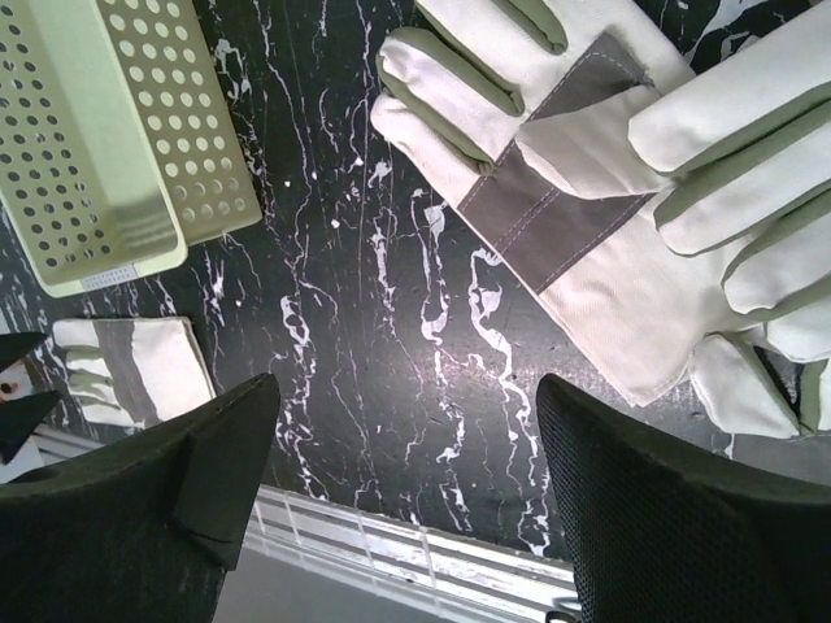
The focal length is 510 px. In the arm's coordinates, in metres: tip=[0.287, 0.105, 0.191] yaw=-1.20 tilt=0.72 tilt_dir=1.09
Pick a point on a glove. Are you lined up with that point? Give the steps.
Glove: pixel (736, 143)
Spot straight below the gripper: (562, 264)
Error right in the picture ≈ 0.073 m
Error up in the picture ≈ 0.067 m
Picture right, in the arm's axes = (cos(yaw), sin(yaw)) = (cos(-1.20), sin(-1.20)) = (0.362, -0.932)
Picture up, in the arm's axes = (-sin(yaw), cos(yaw)) = (0.932, 0.362)
Move = error right · picture right + error up · picture up = 0.073 · (0.362, -0.932) + 0.067 · (0.932, 0.362) = (0.089, -0.044) m
Goal = tip + move = (0.287, 0.105) + (0.089, -0.044) = (0.376, 0.061) m
Distance to move = √(0.089² + (-0.044)²) = 0.099 m
Lined up (within 0.02 m)? 0.099 ≥ 0.02, so no
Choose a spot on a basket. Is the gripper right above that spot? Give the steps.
Basket: pixel (125, 171)
Spot straight below the gripper: (562, 264)
Error right in the picture ≈ -0.395 m
Error up in the picture ≈ 0.036 m
Picture right, in the arm's axes = (cos(yaw), sin(yaw)) = (cos(-1.20), sin(-1.20)) = (0.362, -0.932)
Picture up, in the arm's axes = (-sin(yaw), cos(yaw)) = (0.932, 0.362)
Move = error right · picture right + error up · picture up = -0.395 · (0.362, -0.932) + 0.036 · (0.932, 0.362) = (-0.109, 0.381) m
Goal = tip + move = (0.287, 0.105) + (-0.109, 0.381) = (0.178, 0.486) m
Distance to move = √((-0.109)² + 0.381²) = 0.396 m
Lined up (within 0.02 m)? 0.396 ≥ 0.02, so no
